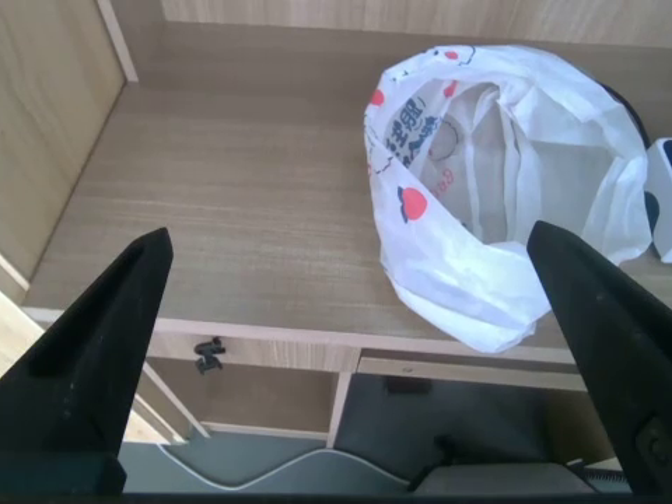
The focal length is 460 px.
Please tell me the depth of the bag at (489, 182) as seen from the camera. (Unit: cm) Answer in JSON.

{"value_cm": 51}

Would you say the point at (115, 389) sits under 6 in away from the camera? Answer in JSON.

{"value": true}

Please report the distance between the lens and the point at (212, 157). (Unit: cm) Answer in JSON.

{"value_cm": 51}

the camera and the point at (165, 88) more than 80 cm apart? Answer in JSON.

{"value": false}

